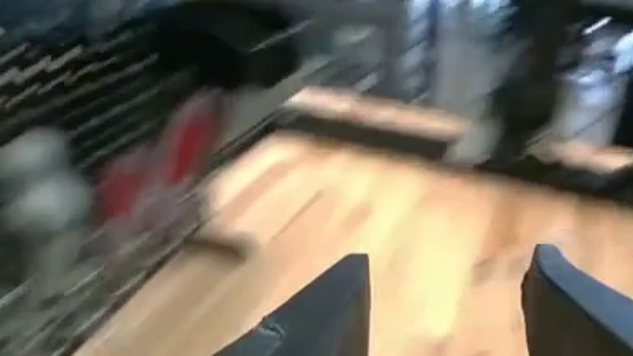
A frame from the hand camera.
Input: How far off is point (407, 33) from whoever took this picture? A rough figure will do. Say it as you would aloud.
Output: two hundred forty-two centimetres
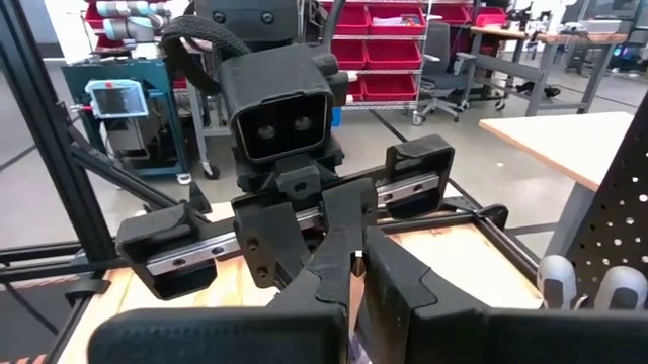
Input: How far off is point (134, 125) from whoever took this picture? A rough figure will do. Say it as you would aloud.
Output: two hundred eighteen centimetres
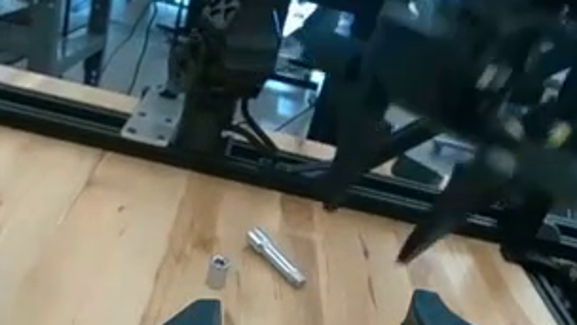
Input: How far off is point (507, 189) from whoever took this picture? A rough figure will do. Say it as you would aloud.
Output: thirty-three centimetres
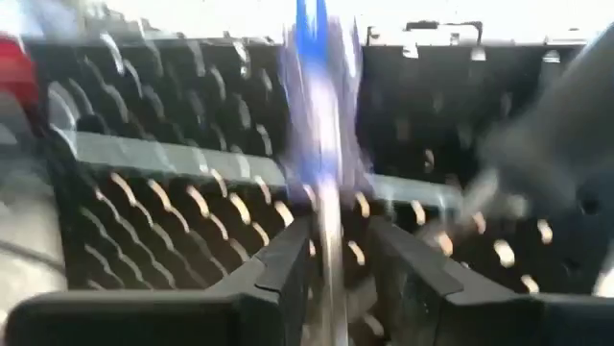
Input: How far off is point (274, 329) from whoever took this picture? A rough figure will do. Say it as you would aloud.
Output: five centimetres
